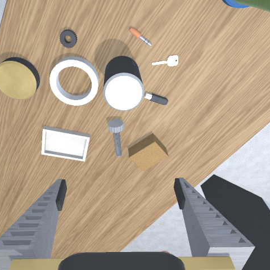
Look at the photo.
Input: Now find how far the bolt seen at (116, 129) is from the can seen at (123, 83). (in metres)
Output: I'd say 0.16 metres.
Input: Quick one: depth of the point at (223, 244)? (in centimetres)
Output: About 10 centimetres from the camera.
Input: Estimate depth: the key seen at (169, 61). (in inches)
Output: It's roughly 19 inches from the lens.
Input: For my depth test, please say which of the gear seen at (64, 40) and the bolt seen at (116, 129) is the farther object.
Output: The bolt, I'd say.
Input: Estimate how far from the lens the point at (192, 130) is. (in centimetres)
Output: Looks like 59 centimetres.
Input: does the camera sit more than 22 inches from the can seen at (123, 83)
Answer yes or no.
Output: no
